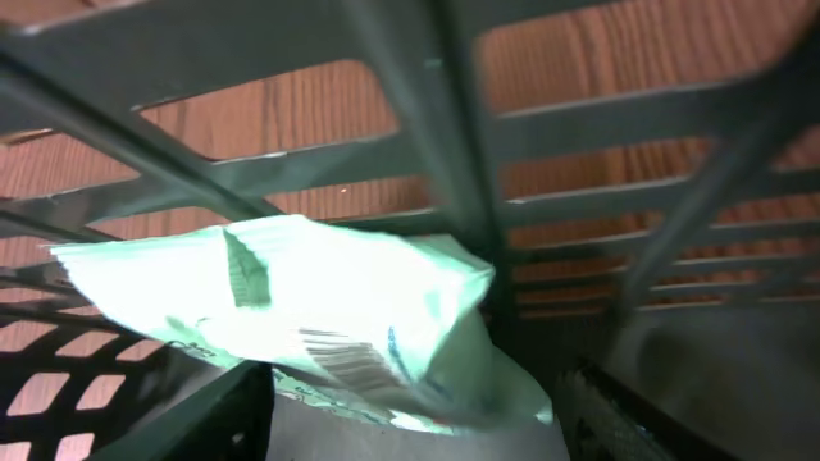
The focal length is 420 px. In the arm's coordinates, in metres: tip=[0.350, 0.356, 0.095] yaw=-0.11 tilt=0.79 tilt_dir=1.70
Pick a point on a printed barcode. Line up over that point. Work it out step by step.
Printed barcode: pixel (346, 361)
Going straight down, the gripper lands at: (408, 378)
Gap right in the image ~ -0.002 m
Gap up in the image ~ 0.004 m
Image right, in the arm's axes = (cos(yaw), sin(yaw)) = (cos(-0.11), sin(-0.11)) = (0.994, -0.110)
Image up, in the arm's axes = (-sin(yaw), cos(yaw)) = (0.110, 0.994)
Move = gap right * image right + gap up * image up = -0.002 * (0.994, -0.110) + 0.004 * (0.110, 0.994) = (-0.002, 0.004) m
Goal = tip + move = (0.350, 0.356) + (-0.002, 0.004) = (0.348, 0.360) m
Length of the move = sqrt((-0.002)**2 + 0.004**2) = 0.004 m
Lined up to begin with (within 0.02 m)? 0.004 < 0.02, so yes
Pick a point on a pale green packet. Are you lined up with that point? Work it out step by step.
Pale green packet: pixel (295, 307)
Going straight down, the gripper lands at: (408, 378)
Gap right in the image ~ -0.008 m
Gap up in the image ~ 0.011 m
Image right, in the arm's axes = (cos(yaw), sin(yaw)) = (cos(-0.11), sin(-0.11)) = (0.994, -0.110)
Image up, in the arm's axes = (-sin(yaw), cos(yaw)) = (0.110, 0.994)
Move = gap right * image right + gap up * image up = -0.008 * (0.994, -0.110) + 0.011 * (0.110, 0.994) = (-0.007, 0.012) m
Goal = tip + move = (0.350, 0.356) + (-0.007, 0.012) = (0.343, 0.368) m
Length of the move = sqrt((-0.007)**2 + 0.012**2) = 0.014 m
Lined up (within 0.02 m)? 0.014 < 0.02, so yes
